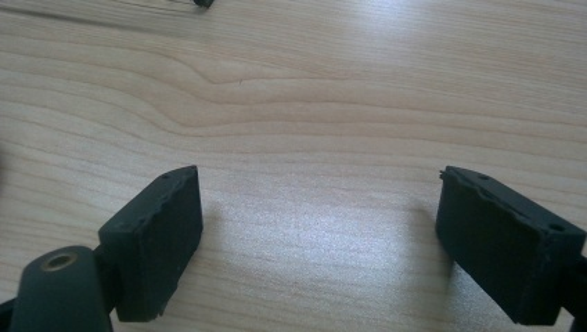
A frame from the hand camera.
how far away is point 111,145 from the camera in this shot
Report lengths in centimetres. 12.0 centimetres
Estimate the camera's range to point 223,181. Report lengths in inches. 4.4 inches
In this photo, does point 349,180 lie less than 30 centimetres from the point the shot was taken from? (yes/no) Yes
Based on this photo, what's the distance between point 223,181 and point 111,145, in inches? 1.9 inches
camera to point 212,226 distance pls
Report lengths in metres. 0.105 metres
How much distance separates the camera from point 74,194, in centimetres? 11.0 centimetres
